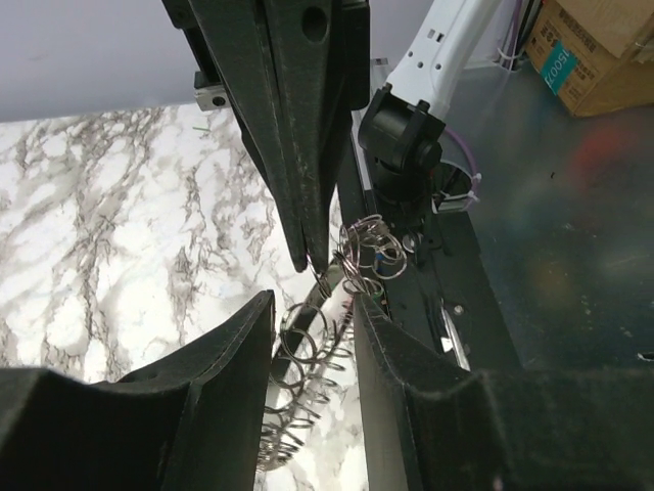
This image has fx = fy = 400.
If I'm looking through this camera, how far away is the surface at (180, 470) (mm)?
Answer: 62 millimeters
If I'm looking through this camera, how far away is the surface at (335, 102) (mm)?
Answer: 148 millimeters
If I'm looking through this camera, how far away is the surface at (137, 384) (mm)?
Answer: 65 millimeters
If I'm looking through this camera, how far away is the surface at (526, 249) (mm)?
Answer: 491 millimeters
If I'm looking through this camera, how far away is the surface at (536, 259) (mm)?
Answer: 482 millimeters
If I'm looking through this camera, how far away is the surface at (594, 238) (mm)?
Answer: 495 millimeters
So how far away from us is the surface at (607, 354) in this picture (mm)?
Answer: 416 millimeters
